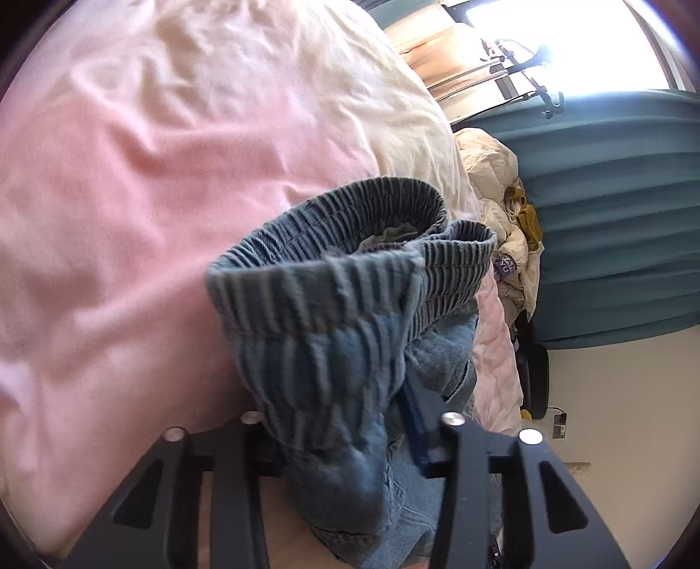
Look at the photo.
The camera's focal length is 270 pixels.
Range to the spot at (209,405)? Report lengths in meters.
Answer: 0.091 meters
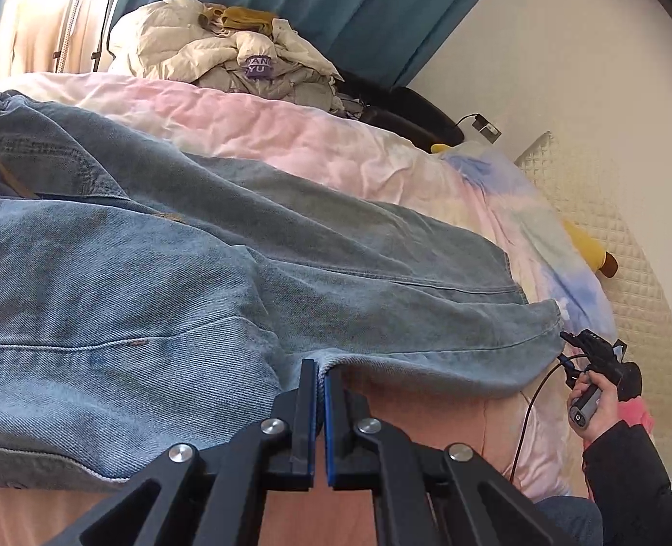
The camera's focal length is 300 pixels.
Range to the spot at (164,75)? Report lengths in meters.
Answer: 0.606 meters
